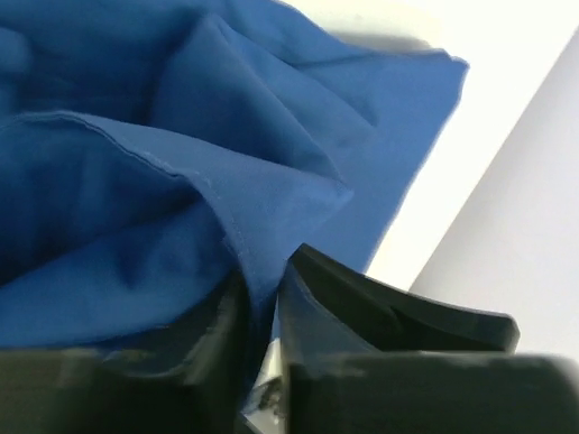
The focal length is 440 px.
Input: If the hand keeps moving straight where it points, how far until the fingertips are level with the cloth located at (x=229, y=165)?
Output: 1.6 centimeters
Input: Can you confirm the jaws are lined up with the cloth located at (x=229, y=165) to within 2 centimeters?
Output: nope
